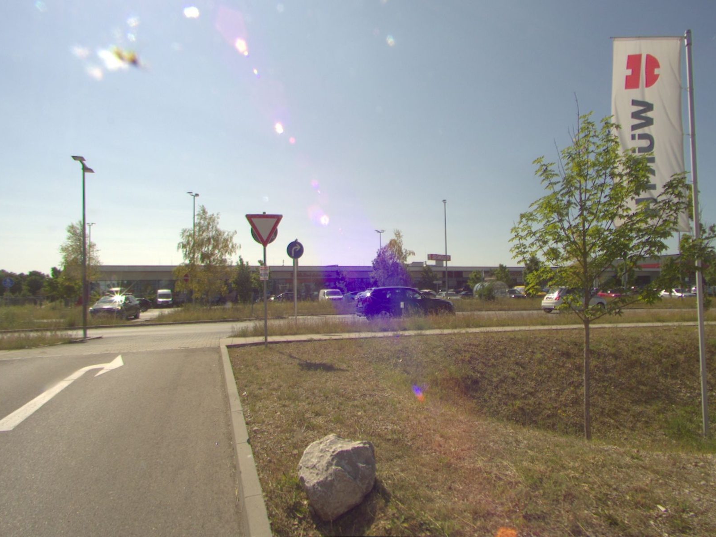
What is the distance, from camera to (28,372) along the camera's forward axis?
7306mm

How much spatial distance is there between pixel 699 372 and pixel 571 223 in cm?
663

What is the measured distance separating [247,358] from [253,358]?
144 mm

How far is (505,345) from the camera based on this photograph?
10.6m

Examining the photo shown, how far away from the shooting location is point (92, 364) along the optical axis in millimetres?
8051

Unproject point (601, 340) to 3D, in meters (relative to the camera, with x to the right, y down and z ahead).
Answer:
(6.32, 1.79, 11.28)

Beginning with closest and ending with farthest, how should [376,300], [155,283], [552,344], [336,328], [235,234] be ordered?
[552,344] < [336,328] < [376,300] < [235,234] < [155,283]

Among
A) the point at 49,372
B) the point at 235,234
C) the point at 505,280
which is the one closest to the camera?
the point at 49,372

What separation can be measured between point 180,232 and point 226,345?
27776 millimetres

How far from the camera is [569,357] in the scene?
10.4 meters

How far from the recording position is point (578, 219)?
7.32 meters

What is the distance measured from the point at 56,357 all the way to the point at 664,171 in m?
13.0

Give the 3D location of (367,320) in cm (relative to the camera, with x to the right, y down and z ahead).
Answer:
(31, 173, 1510)

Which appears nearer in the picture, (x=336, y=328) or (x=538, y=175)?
(x=538, y=175)

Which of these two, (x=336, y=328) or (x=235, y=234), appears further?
(x=235, y=234)

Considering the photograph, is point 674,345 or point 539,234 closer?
point 539,234

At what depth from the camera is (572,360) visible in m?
10.2

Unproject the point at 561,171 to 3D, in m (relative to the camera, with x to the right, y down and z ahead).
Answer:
(3.50, -1.60, 7.52)

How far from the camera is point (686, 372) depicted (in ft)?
34.5

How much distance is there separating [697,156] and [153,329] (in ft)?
59.5

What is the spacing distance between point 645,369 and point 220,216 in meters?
31.7

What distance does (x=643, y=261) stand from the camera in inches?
265

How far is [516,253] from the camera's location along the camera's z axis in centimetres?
756
